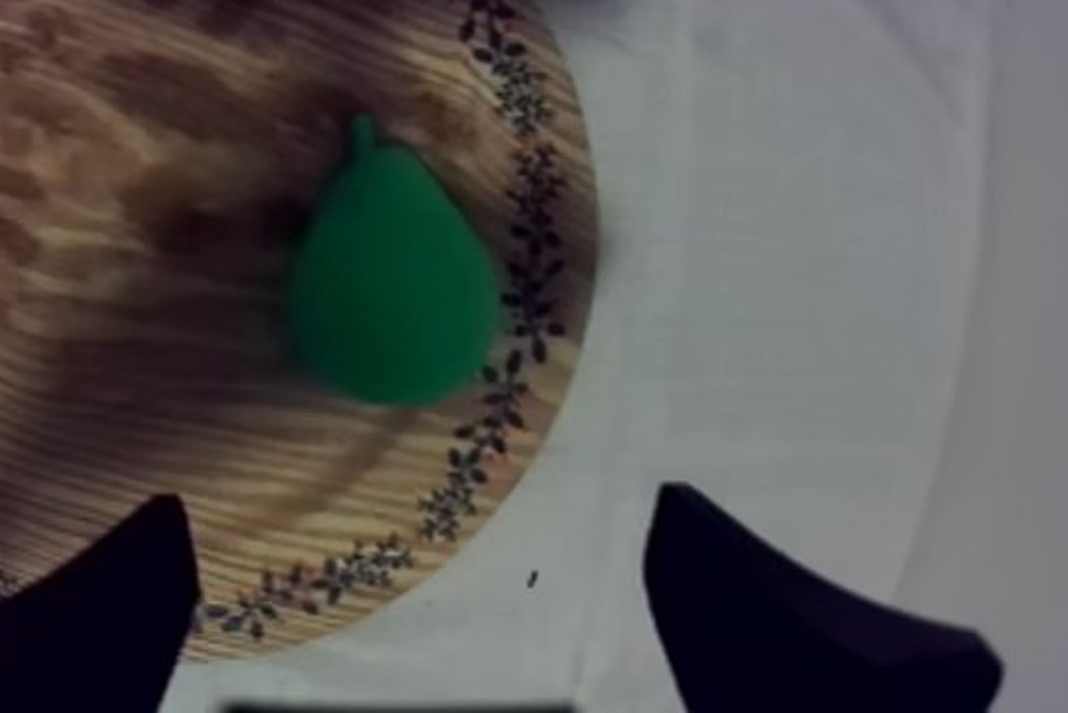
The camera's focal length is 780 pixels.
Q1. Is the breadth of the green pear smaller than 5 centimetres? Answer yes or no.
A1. no

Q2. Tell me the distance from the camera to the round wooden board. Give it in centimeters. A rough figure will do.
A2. approx. 23 centimetres

